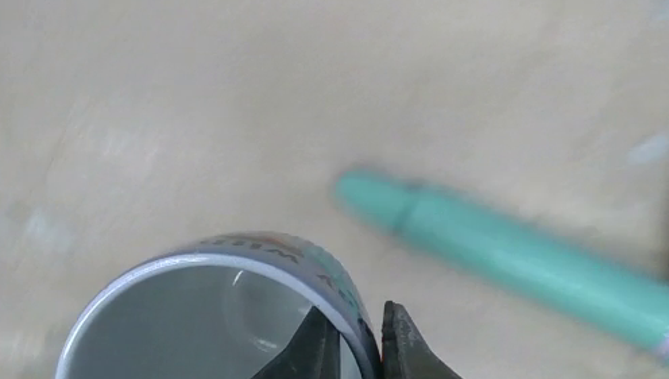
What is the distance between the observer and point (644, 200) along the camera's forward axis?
28.9cm

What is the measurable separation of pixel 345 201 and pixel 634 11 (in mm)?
169

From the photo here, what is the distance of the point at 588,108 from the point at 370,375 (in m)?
0.223

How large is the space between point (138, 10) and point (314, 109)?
0.318 ft

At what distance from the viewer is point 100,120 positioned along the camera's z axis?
29.9 cm

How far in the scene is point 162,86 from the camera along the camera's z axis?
0.297m

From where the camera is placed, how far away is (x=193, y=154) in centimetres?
29.7

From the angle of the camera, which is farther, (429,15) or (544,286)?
(429,15)

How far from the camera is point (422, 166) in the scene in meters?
0.293

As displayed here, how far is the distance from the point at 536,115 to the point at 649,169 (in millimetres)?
65

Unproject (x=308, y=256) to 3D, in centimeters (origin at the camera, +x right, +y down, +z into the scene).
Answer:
(-0.6, 1.7, 14.2)

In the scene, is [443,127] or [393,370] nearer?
[393,370]

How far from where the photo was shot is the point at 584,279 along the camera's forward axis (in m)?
0.259

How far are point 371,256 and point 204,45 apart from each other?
0.132 m

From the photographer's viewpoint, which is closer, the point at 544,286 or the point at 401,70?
the point at 544,286

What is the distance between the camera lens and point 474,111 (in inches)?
11.44

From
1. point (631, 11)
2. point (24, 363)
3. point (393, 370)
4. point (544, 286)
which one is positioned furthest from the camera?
point (24, 363)

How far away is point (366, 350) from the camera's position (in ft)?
0.388

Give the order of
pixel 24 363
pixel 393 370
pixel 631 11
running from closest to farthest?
1. pixel 393 370
2. pixel 631 11
3. pixel 24 363

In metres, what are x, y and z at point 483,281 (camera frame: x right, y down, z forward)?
(0.077, 0.047, 0.294)

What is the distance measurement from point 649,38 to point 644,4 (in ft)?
0.054

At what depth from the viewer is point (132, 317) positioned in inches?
5.40

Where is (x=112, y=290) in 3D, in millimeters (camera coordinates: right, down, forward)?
(-45, 21, 121)
